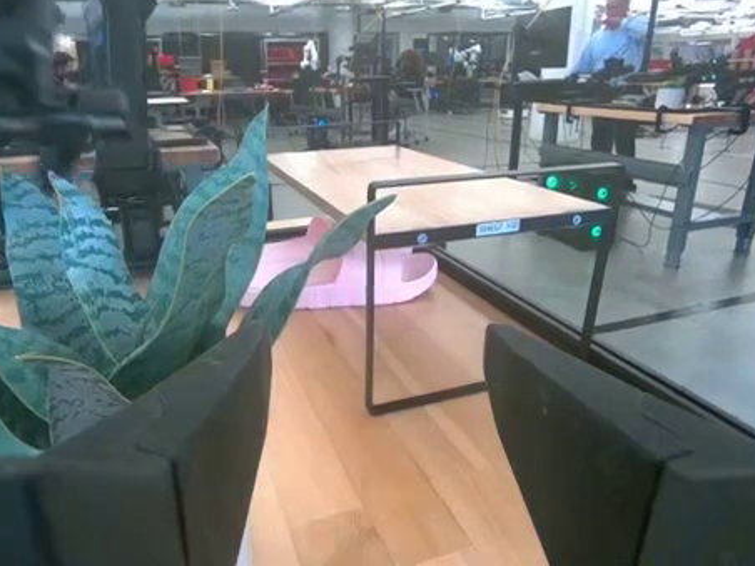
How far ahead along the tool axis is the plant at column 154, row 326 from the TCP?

59 millimeters.

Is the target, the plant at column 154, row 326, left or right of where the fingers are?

Going by the photo, left.

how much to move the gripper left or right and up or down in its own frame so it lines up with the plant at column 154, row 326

It's 68 millimeters to the left and 23 millimeters down.

